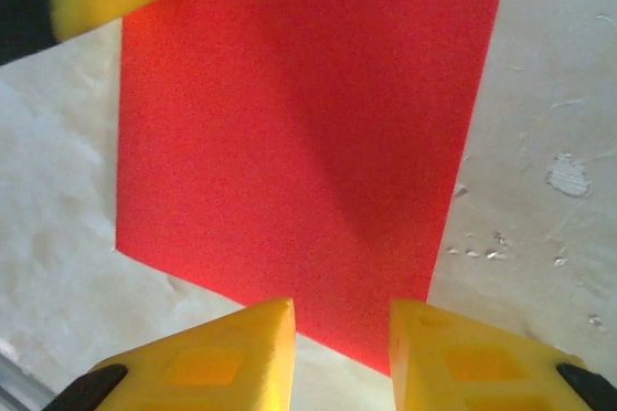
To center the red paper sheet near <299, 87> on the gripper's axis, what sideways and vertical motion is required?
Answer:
Left: 1 centimeter, up: 4 centimeters.
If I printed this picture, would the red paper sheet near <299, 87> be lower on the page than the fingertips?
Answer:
No.
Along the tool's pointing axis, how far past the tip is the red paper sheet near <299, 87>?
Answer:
3 centimeters.
